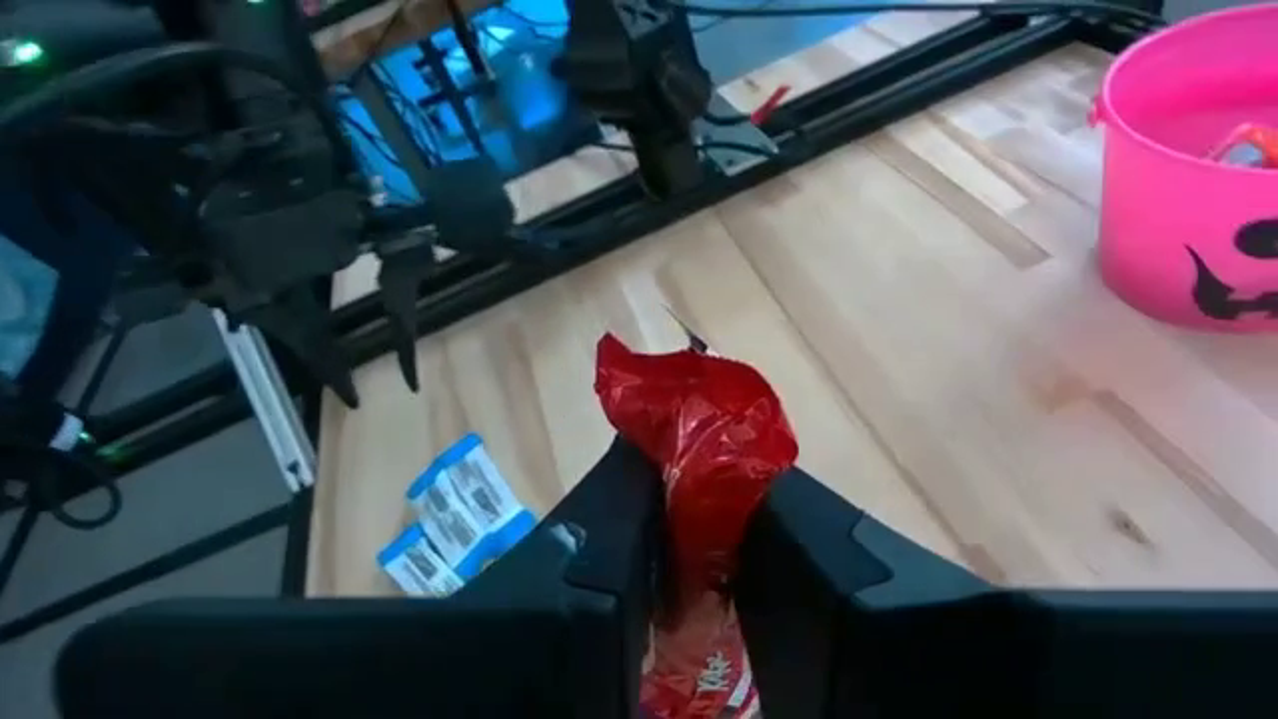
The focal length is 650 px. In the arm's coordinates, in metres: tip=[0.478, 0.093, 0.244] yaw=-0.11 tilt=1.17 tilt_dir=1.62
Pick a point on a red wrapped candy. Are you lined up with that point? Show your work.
Red wrapped candy: at (687, 432)
Spot straight below the gripper: (699, 466)
Offset right in the picture: about 0.004 m
Offset up in the picture: about -0.011 m (measured parallel to the ground, though from here the point appears above the landing spot)
Picture right, in the arm's axes = (cos(yaw), sin(yaw)) = (cos(-0.11), sin(-0.11)) = (0.994, -0.110)
Picture up, in the arm's axes = (-sin(yaw), cos(yaw)) = (0.110, 0.994)
Move = offset right * picture right + offset up * picture up = 0.004 * (0.994, -0.110) + (-0.011) * (0.110, 0.994) = (0.003, -0.011) m
New position = tip + move = (0.478, 0.093) + (0.003, -0.011) = (0.481, 0.082) m
Length of the move = sqrt(0.003^2 + (-0.011)^2) = 0.011 m
Lined up (within 0.02 m)? 0.011 < 0.02, so yes
